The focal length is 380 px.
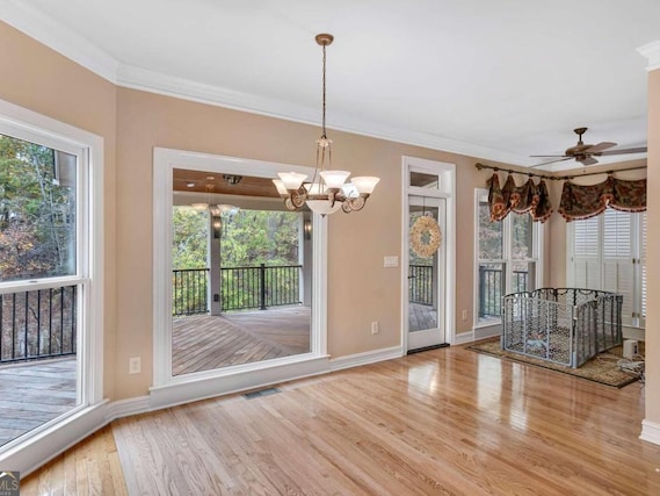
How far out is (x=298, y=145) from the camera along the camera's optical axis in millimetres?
3928

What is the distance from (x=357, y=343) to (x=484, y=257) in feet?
8.59

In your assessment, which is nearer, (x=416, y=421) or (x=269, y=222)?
(x=416, y=421)

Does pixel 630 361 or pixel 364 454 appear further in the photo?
pixel 630 361

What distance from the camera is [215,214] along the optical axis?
4.11 metres

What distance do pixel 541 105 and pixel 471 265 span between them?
2.35 meters

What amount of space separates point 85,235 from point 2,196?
1.94ft

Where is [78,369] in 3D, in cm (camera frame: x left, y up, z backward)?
(183, -89, -270)

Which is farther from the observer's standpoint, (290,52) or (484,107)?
(484,107)

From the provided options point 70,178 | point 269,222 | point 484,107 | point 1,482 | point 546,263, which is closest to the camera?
point 1,482

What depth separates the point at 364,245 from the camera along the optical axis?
4.40 m

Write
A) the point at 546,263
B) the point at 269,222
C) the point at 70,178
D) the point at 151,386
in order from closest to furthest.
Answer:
the point at 70,178 < the point at 151,386 < the point at 269,222 < the point at 546,263

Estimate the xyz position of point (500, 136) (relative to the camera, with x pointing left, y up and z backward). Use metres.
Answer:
(-2.21, 1.45, -5.03)

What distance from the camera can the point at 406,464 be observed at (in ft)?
8.01

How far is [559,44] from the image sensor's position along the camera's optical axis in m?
2.68

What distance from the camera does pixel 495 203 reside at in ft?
18.4

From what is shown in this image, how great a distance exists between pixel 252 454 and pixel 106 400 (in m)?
1.26

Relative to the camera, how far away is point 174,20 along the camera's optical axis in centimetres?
233

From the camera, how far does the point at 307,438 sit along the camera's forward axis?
108 inches

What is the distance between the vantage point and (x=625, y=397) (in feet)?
11.7

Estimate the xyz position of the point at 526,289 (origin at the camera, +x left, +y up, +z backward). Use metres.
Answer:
(-3.20, -0.68, -6.35)

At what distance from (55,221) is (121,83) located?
3.98 ft

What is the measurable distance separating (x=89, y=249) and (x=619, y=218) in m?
6.87
